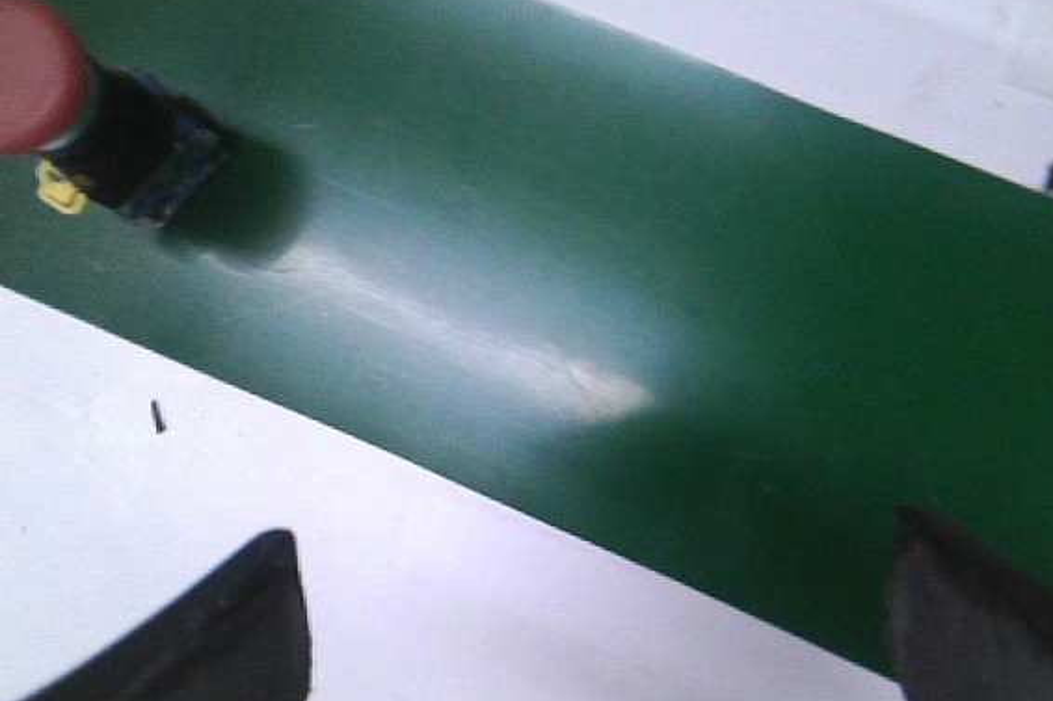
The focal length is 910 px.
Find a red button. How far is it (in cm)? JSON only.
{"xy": [43, 56], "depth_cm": 21.3}
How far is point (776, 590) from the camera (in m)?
0.265
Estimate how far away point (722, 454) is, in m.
0.268
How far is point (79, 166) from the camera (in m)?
0.234
